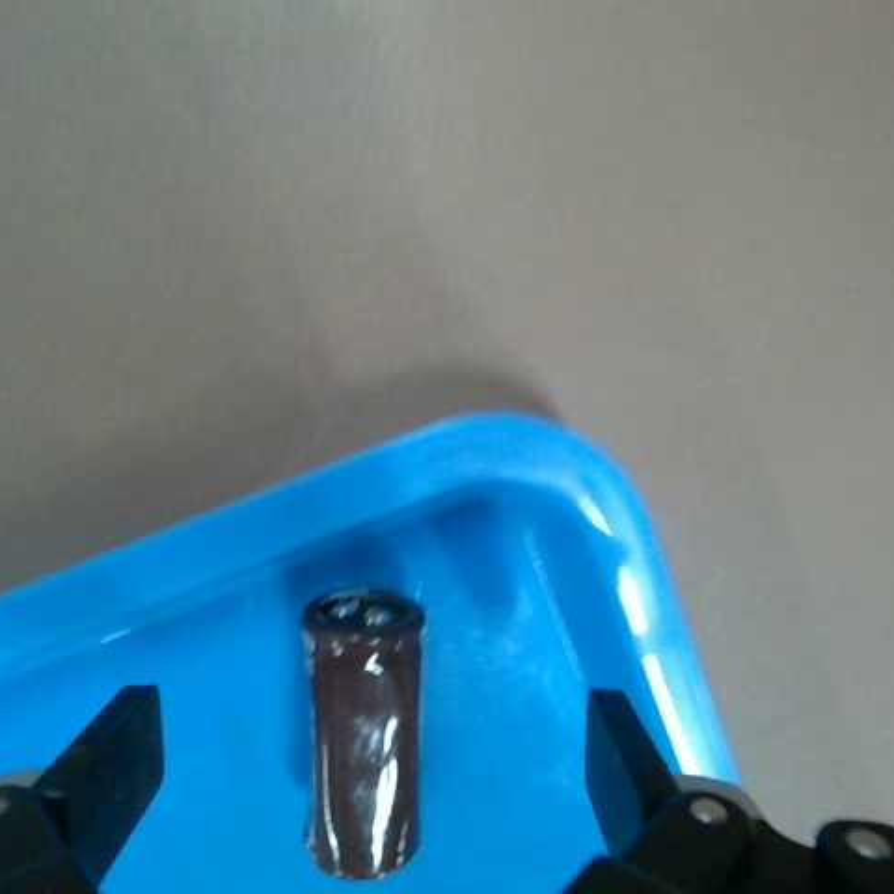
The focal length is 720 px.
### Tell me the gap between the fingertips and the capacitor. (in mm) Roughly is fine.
5 mm.

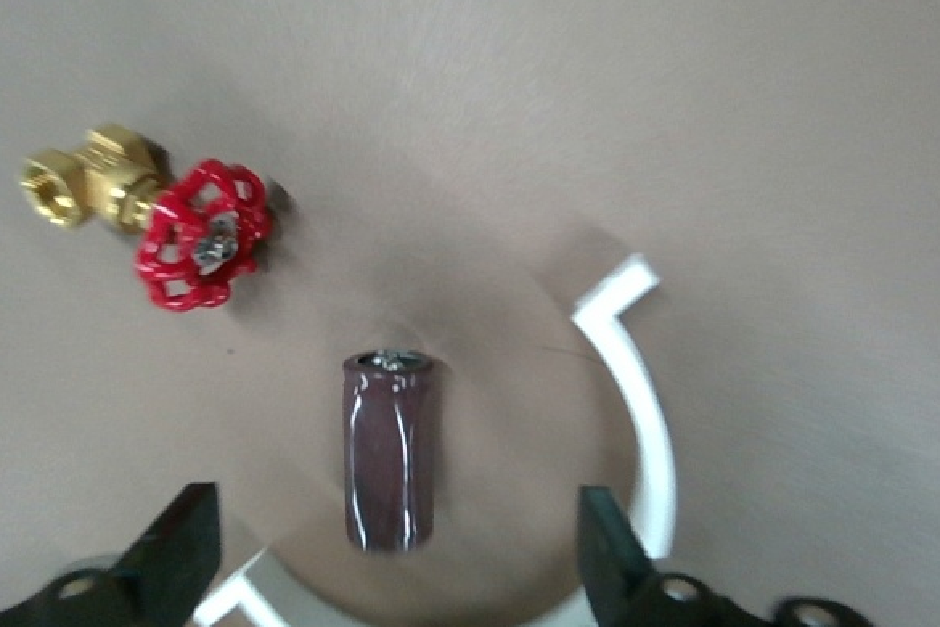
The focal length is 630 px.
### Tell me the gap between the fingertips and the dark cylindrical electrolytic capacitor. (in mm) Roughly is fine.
38 mm.

